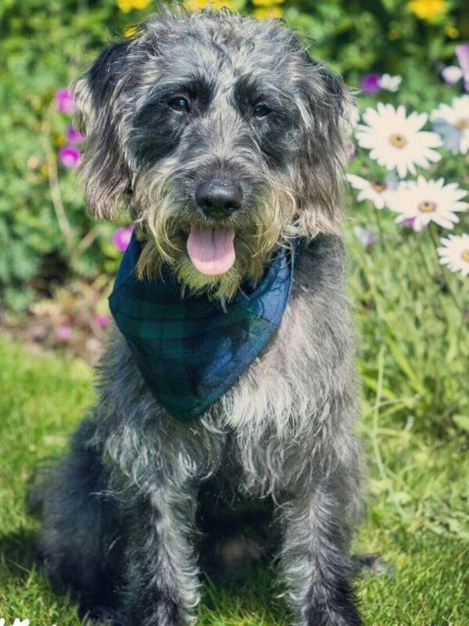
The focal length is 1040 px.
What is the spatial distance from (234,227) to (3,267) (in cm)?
352

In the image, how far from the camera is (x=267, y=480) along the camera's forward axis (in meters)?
3.27

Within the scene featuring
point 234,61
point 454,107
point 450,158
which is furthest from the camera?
point 450,158

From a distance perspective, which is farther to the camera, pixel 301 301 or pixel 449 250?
pixel 449 250

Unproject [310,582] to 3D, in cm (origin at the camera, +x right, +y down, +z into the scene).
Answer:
(24, 85, 328)

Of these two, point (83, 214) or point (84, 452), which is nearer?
point (84, 452)

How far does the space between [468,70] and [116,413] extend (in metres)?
2.34

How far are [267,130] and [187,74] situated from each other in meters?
0.27

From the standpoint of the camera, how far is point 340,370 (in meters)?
3.23

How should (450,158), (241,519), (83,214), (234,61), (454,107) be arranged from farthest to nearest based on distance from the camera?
(83,214) > (450,158) > (454,107) > (241,519) > (234,61)

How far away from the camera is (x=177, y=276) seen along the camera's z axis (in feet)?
10.1

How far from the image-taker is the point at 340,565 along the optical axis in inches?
129

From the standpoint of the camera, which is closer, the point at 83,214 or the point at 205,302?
the point at 205,302

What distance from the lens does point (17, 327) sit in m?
6.27

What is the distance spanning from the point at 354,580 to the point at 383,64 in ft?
11.7

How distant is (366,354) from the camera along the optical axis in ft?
15.8

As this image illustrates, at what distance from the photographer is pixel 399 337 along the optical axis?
4.56m

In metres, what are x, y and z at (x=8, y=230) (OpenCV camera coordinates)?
(-1.34, -0.49, 6.20)

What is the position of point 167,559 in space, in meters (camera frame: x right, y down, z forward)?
(-0.21, 0.78, 3.29)

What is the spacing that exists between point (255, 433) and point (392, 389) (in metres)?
1.68

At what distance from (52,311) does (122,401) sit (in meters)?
3.08

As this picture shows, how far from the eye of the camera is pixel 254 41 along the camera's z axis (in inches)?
119

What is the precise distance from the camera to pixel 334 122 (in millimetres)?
3115
